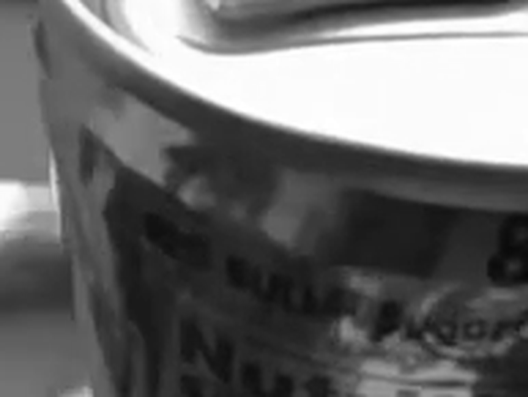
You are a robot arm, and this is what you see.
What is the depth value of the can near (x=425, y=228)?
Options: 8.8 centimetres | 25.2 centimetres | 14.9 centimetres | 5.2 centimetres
5.2 centimetres
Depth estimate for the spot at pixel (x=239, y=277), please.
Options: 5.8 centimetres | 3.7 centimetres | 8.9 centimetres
5.8 centimetres
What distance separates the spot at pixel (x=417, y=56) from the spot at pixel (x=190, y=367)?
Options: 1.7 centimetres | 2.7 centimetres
2.7 centimetres
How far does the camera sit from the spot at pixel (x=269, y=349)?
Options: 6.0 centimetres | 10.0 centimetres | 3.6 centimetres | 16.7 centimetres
6.0 centimetres
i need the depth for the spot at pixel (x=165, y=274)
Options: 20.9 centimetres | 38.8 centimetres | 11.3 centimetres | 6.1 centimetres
6.1 centimetres
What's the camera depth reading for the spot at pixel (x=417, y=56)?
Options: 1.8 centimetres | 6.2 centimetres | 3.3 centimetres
6.2 centimetres
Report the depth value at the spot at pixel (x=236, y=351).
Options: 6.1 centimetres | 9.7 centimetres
6.1 centimetres
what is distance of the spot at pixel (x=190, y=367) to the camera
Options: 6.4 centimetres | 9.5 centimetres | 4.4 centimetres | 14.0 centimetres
6.4 centimetres
